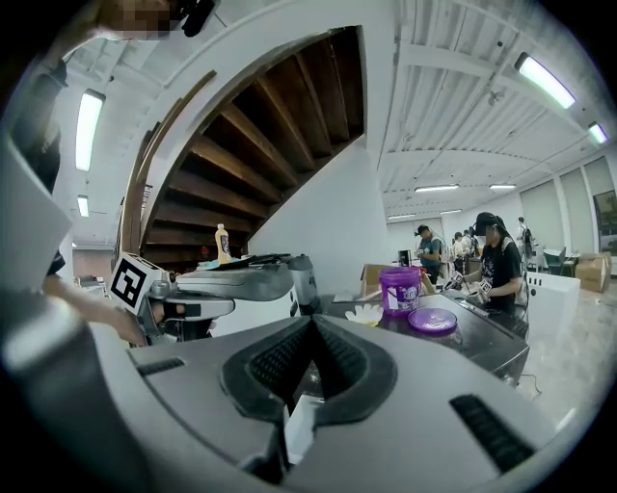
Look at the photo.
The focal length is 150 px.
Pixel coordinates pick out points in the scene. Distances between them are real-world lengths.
Operator: What is the Euclidean distance between point 203,229 and point 272,141? Tell me briefly.
Robot: 1.10m
Operator: Is point 272,141 further back in the scene than point 203,277? Yes or no?
Robot: Yes.
Operator: Please estimate how far point 373,280 lies from point 386,132. Tell me briefly.
Robot: 1.63m
